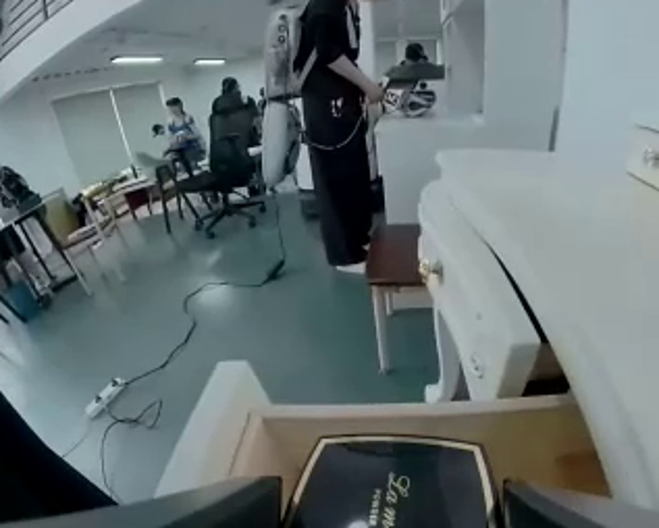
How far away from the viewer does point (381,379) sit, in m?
1.057 m
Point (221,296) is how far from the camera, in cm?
181.1 cm
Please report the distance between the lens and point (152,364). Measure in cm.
140.7 cm
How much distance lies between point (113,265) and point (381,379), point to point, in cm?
275.3 cm
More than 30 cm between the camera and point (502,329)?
no
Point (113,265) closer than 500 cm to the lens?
yes
